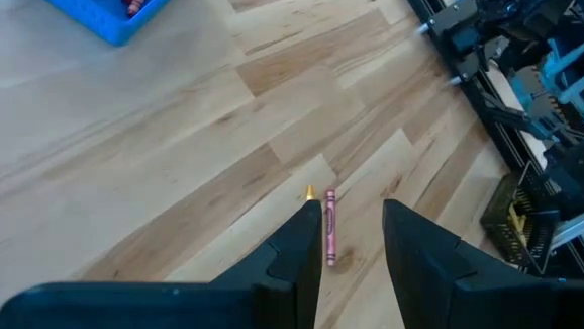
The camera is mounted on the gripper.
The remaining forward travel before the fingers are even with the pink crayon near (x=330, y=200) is 9.1 in.
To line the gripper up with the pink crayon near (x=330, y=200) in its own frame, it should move 0.2 in left and 4.4 in down.
